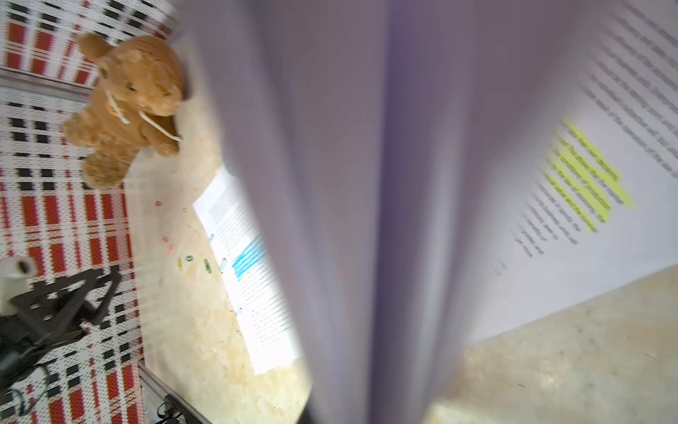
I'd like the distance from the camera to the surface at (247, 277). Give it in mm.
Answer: 380 mm.
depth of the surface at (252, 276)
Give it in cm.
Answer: 37.3 cm.
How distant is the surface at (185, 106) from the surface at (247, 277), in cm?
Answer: 32.6 cm.
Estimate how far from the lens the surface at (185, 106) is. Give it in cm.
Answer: 44.9 cm.
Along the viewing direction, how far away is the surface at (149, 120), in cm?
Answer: 43.8 cm.
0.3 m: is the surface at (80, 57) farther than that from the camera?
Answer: Yes.
